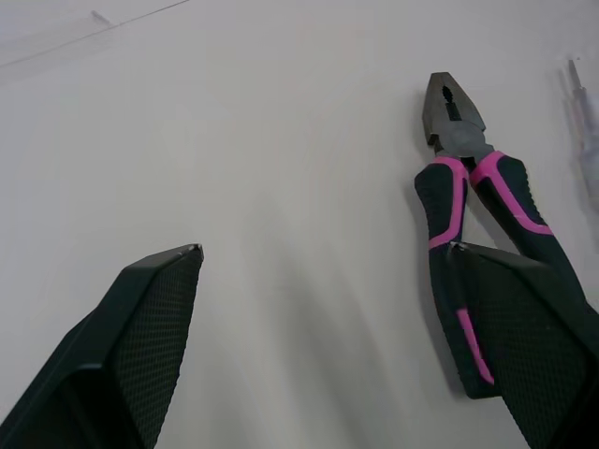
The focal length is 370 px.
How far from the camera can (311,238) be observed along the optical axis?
19.6cm

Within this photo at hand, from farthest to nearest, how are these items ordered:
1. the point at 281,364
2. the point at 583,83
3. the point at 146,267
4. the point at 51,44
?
1. the point at 51,44
2. the point at 583,83
3. the point at 281,364
4. the point at 146,267

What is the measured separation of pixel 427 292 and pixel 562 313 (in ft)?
0.38

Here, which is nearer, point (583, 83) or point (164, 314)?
point (164, 314)

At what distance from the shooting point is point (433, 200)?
169 millimetres

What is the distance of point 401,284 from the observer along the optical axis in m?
0.18

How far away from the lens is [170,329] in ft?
0.26

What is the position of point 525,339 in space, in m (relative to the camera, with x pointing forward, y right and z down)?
(0.070, 0.044, 0.022)

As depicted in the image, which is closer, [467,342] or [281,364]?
[467,342]

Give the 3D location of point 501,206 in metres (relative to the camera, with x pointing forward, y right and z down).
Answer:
(0.161, 0.090, -0.008)

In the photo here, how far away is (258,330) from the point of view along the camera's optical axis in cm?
18.1

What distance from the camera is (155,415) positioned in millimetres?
72

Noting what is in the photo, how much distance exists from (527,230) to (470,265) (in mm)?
80

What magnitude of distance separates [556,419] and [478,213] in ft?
0.44

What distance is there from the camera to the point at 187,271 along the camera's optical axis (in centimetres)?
9.2

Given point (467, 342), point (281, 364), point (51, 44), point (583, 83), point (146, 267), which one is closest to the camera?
point (146, 267)

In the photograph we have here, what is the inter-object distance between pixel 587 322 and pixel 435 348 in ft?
0.37

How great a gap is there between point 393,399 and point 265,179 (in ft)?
0.42

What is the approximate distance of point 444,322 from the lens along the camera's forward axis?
15.3 cm

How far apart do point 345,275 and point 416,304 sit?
3.7cm

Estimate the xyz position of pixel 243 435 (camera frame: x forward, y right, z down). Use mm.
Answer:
(163, -23, 93)

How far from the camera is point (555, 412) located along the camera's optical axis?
2.49 inches
